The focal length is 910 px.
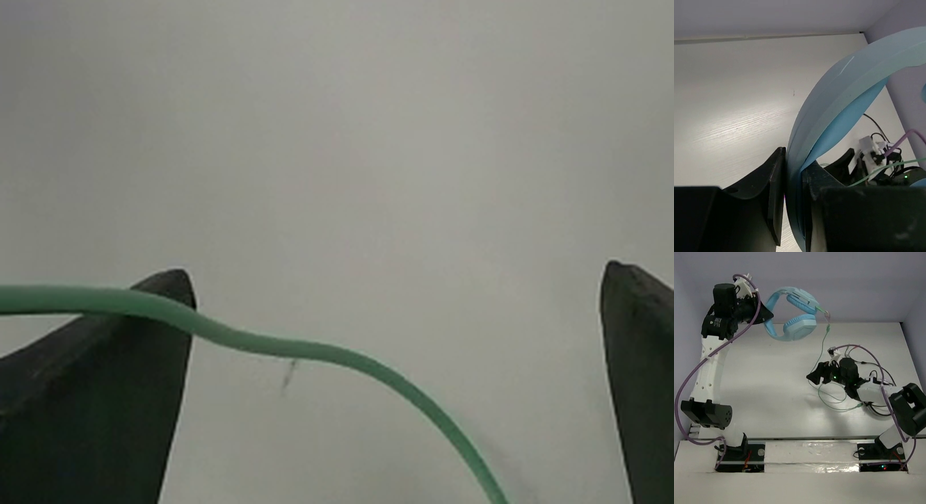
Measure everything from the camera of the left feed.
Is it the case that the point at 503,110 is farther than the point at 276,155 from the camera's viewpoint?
No

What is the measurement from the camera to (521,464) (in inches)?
9.58

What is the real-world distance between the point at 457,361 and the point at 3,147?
10.83 inches

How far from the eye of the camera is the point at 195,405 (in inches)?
12.76

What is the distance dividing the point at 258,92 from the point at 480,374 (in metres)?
0.144

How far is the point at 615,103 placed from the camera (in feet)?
0.810

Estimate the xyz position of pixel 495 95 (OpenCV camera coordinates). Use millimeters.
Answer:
(49, -49, 273)

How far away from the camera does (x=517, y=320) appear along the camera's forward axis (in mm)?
253

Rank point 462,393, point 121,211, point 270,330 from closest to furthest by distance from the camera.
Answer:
1. point 462,393
2. point 270,330
3. point 121,211

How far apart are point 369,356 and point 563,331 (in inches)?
2.55

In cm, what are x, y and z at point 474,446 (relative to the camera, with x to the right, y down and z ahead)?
(3.8, 5.4, 25.4)

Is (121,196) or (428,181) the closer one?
(428,181)

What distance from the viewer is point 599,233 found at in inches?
9.54

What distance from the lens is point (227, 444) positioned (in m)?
0.311

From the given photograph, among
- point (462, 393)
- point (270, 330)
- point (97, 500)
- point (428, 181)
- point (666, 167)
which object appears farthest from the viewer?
point (270, 330)

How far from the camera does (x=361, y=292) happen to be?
0.948 ft

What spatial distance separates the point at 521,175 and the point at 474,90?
0.035 m

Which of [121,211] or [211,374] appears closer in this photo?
[211,374]

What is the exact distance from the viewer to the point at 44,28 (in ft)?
1.456

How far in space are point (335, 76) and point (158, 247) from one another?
0.098 meters

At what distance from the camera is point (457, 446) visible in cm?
25.4

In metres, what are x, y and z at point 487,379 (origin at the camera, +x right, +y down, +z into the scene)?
(0.043, 0.036, 0.255)

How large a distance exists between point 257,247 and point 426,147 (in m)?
0.074
